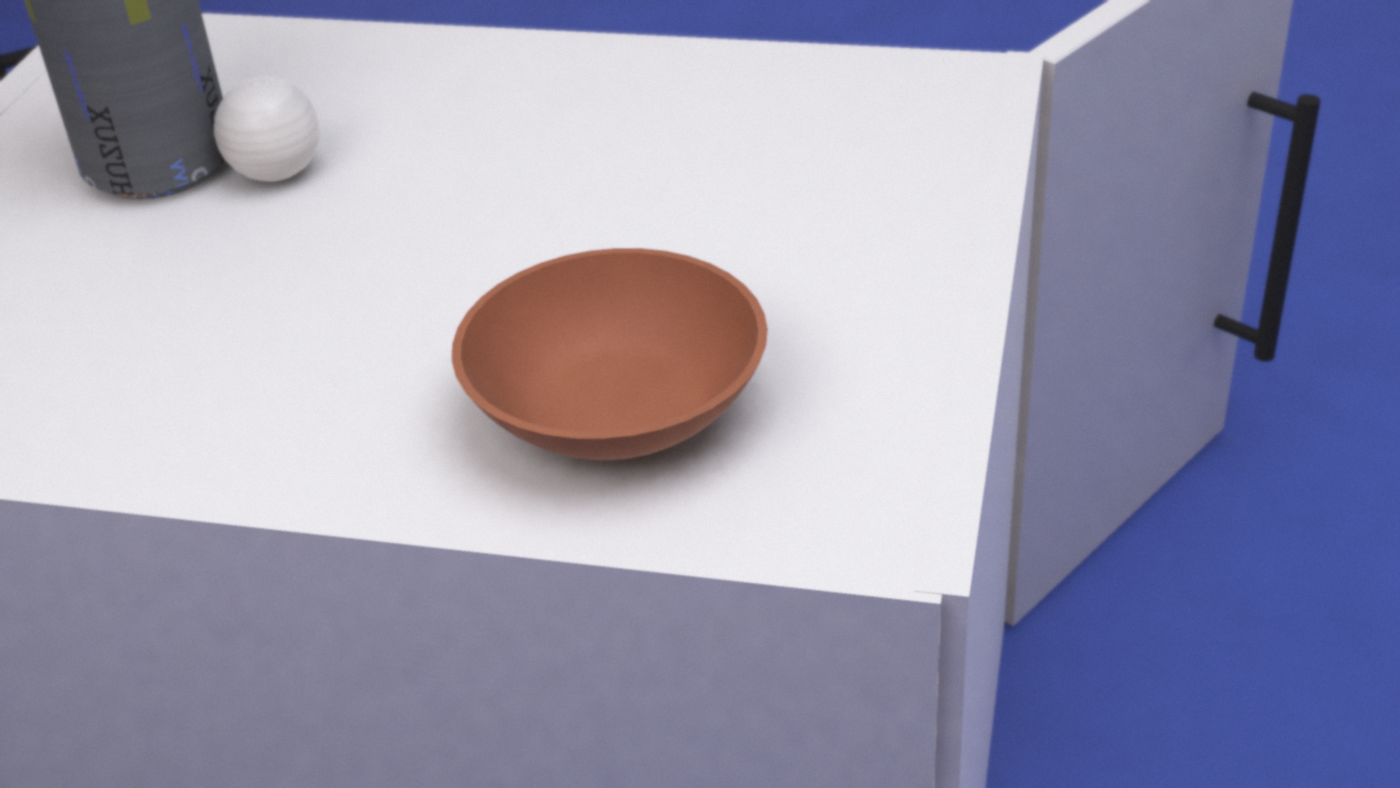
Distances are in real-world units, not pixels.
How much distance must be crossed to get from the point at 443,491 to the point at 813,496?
4.46 inches

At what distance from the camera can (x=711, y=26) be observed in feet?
4.931

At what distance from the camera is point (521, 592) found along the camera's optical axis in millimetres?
532

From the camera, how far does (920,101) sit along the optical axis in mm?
716

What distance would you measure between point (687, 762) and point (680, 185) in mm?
225

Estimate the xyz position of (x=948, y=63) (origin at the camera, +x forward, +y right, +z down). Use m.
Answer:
(0.739, 0.103, -0.137)

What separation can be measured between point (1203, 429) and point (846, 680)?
0.569 meters

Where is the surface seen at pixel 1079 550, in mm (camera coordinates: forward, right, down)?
(968, 206, 85)

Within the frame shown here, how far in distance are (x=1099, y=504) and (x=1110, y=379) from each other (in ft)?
0.288

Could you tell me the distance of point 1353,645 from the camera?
922 mm

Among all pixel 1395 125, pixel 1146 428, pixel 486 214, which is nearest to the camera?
pixel 486 214

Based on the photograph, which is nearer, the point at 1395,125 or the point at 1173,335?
the point at 1173,335

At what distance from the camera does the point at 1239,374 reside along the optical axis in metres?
1.100

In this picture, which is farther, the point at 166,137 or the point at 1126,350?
the point at 1126,350

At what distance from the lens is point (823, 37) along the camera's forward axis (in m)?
1.476

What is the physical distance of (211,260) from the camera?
2.148 feet

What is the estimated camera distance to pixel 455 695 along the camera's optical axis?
56.9 centimetres
